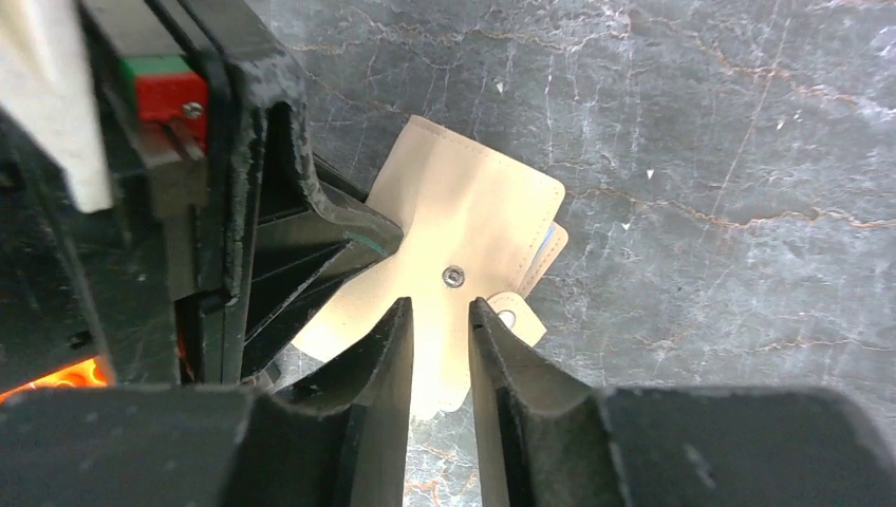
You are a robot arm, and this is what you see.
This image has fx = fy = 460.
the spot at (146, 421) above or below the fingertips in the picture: below
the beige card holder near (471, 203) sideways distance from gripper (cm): right by 1.2
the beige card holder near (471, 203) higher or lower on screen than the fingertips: higher
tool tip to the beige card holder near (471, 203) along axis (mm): 46
